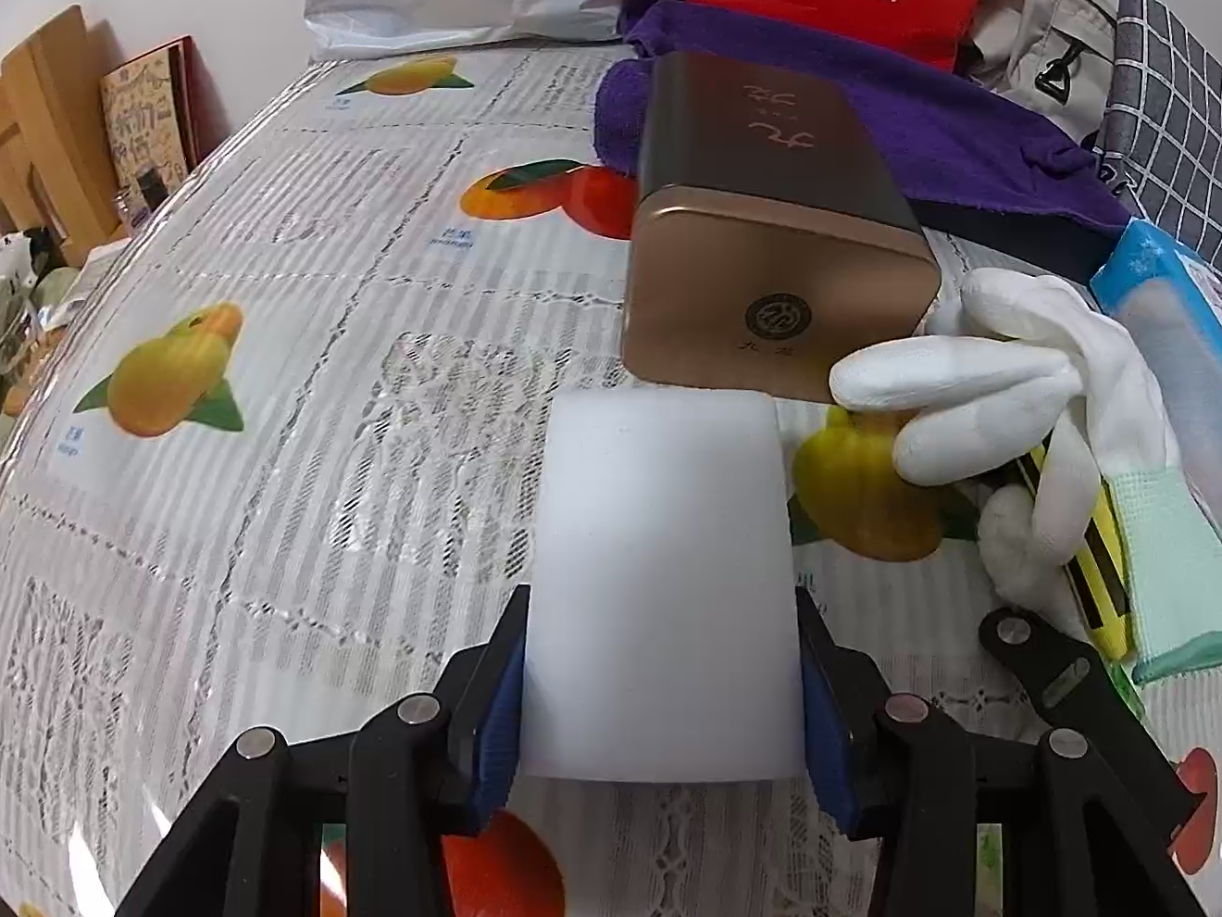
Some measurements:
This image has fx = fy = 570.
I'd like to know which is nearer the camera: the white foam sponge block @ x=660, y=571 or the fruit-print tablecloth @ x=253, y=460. white foam sponge block
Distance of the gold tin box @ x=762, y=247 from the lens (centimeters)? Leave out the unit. 12.8
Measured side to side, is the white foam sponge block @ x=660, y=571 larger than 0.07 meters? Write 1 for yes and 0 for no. 0
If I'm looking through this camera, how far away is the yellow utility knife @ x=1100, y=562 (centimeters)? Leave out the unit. 12.1
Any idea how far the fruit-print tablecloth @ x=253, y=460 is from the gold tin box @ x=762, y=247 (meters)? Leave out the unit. 0.154
